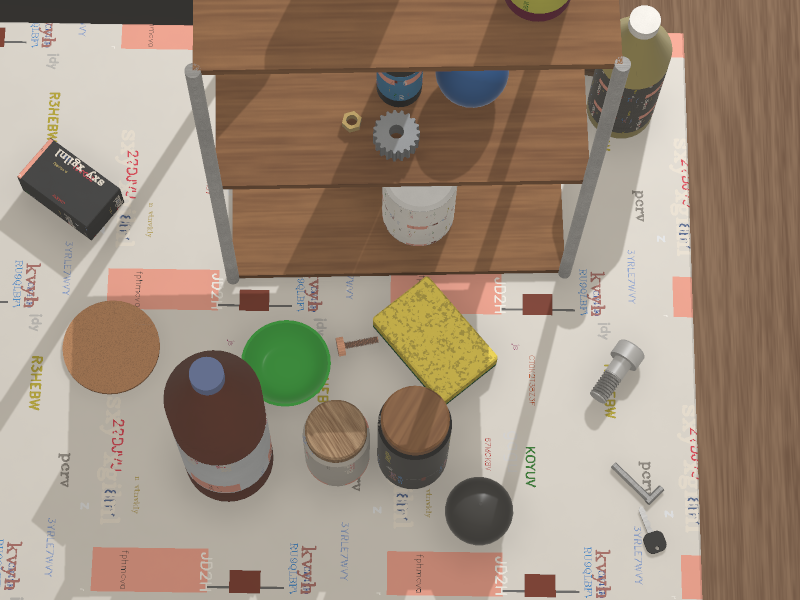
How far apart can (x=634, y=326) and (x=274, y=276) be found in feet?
1.217

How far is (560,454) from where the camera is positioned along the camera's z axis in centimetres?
209.7

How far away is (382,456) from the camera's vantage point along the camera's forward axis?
2.019m

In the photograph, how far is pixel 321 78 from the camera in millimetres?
1931

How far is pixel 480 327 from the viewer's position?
213.6cm

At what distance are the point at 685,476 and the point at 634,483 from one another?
5.3 centimetres

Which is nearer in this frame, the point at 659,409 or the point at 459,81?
the point at 459,81

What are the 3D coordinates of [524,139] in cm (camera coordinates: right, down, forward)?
(11.4, -14.6, 191.5)

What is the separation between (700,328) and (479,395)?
0.914 m

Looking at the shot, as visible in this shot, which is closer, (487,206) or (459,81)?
(459,81)

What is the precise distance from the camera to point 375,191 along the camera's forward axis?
85.44 inches

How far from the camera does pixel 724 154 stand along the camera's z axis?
304.0cm

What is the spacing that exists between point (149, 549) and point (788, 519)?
3.703 feet

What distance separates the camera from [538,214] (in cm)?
216.5

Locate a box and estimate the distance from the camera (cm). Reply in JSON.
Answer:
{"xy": [71, 189], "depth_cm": 213.2}

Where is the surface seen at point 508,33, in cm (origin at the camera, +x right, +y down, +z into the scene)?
(8.6, -21.2, 166.7)

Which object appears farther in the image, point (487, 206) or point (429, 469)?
point (487, 206)

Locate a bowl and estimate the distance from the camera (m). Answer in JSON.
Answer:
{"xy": [288, 362], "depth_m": 2.118}

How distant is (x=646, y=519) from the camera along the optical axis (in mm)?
2075
